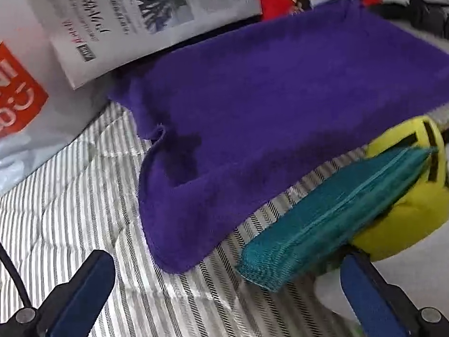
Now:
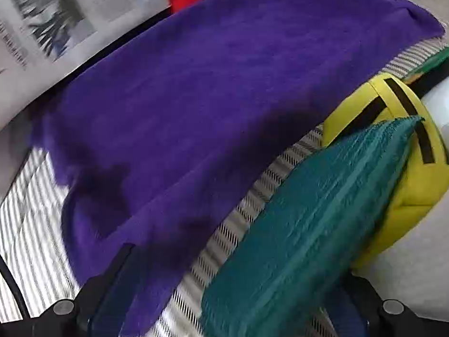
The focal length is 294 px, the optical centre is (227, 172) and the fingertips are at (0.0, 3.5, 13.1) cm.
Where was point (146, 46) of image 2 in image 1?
[234, 43]
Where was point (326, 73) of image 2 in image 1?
[380, 104]
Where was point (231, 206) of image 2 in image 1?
[280, 189]
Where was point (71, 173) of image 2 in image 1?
[160, 129]
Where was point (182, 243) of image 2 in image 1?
[233, 209]
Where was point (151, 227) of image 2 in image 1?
[213, 189]
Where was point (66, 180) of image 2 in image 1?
[152, 134]
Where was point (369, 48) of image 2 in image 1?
[421, 92]
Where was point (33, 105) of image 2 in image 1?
[126, 66]
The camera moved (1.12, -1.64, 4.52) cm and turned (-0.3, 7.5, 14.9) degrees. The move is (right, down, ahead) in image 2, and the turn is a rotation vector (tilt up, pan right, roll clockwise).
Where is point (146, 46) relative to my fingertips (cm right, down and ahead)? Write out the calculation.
In image 1: (234, 43)
Lens distortion: too large to triangulate
Estimated depth ≈ 29.3 cm
Right of the camera ≈ -8.9 cm
Down from the camera ≈ -13.8 cm
From the fingertips = (right, down, depth) − fingertips = (-8.9, -13.8, 29.3) − (0.0, 3.5, 13.1) = (-8.9, -17.3, 16.2) cm
Is that point where the fingertips would close? no
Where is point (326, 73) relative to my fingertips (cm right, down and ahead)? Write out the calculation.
In image 1: (380, 104)
Lens distortion: too large to triangulate
Estimated depth ≈ 18.3 cm
Right of the camera ≈ 6.7 cm
Down from the camera ≈ -6.7 cm
From the fingertips = (right, down, depth) − fingertips = (6.7, -6.7, 18.3) − (0.0, 3.5, 13.1) = (6.7, -10.2, 5.2) cm
Is that point where the fingertips would close? no
